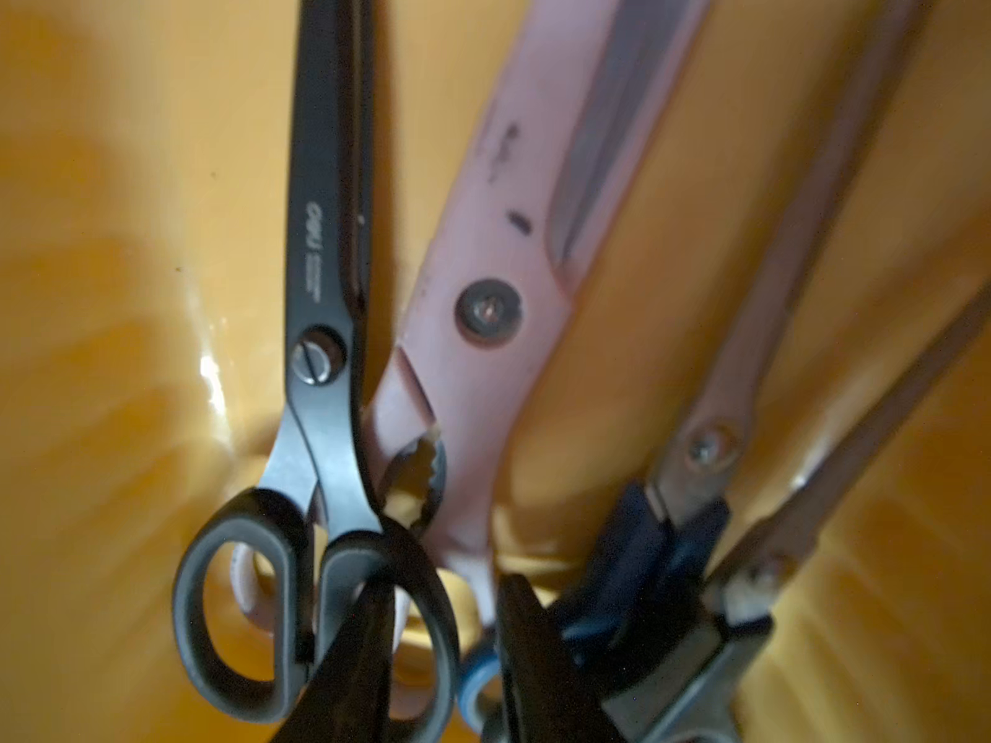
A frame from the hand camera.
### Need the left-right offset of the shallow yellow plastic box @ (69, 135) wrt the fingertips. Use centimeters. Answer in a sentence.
In the left-right direction, the shallow yellow plastic box @ (69, 135) is displaced from the claw by 5.9cm to the left.

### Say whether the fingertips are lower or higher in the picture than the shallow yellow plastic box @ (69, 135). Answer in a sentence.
In the picture, the fingertips appear lower than the shallow yellow plastic box @ (69, 135).

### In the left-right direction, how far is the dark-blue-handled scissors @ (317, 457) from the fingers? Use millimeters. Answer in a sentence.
The lateral move that lines the hand up with the dark-blue-handled scissors @ (317, 457) is 25mm to the left.

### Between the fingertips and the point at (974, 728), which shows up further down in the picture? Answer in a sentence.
In the picture, the point at (974, 728) appears further down.

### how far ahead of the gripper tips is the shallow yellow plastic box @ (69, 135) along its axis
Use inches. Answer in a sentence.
Moving straight along its axis, the tool tip reaches the level of the shallow yellow plastic box @ (69, 135) after 0.4in.

